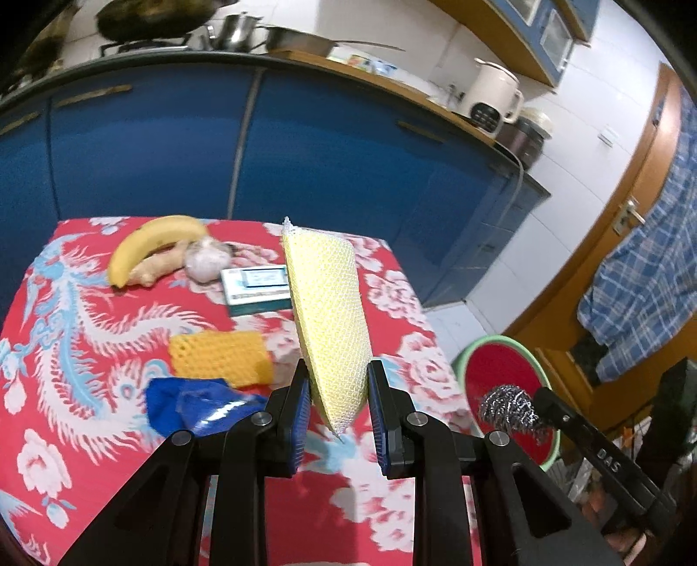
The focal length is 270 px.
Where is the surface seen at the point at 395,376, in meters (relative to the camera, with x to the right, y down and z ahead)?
(0.055, 0.083, 0.270)

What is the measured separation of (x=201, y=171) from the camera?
1.294 ft

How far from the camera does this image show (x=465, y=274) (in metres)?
1.168

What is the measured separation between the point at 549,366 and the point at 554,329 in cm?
18.3

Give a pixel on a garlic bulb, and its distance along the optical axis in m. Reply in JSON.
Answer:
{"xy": [206, 258], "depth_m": 0.253}

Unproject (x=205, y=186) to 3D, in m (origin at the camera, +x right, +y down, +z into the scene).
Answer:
(-0.252, -0.206, 0.420)

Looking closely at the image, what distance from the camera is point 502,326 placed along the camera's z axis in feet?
4.096

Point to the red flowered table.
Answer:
(88, 435)

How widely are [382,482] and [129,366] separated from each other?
0.242m

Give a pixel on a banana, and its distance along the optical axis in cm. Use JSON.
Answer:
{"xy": [148, 243], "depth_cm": 24.8}

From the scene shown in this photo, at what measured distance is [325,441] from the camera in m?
0.200

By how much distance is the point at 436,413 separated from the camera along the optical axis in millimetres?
252

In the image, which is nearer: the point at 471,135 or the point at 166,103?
the point at 166,103

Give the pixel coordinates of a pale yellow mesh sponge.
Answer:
[327, 312]

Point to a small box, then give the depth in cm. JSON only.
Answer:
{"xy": [255, 290], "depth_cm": 26.3}

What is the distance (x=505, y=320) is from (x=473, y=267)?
36.8 centimetres

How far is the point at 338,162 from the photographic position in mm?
504

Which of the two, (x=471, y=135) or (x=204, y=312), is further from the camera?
(x=471, y=135)

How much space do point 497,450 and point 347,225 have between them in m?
0.634

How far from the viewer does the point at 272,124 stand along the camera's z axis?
0.389 m

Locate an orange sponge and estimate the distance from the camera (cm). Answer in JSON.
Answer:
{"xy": [218, 357], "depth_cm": 20.4}

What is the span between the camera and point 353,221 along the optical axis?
64.9 cm
